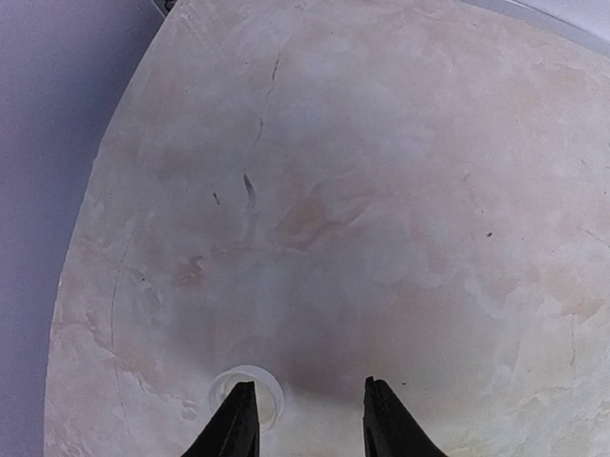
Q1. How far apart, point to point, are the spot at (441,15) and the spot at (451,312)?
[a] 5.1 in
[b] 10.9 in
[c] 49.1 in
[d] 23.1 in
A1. [a]

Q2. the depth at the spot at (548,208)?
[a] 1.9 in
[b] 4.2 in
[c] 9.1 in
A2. [b]

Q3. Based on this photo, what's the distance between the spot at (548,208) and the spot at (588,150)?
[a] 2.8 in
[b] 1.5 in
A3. [b]

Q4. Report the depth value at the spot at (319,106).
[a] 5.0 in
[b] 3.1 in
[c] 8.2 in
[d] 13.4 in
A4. [a]

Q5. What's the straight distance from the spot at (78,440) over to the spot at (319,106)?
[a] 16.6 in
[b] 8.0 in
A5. [b]

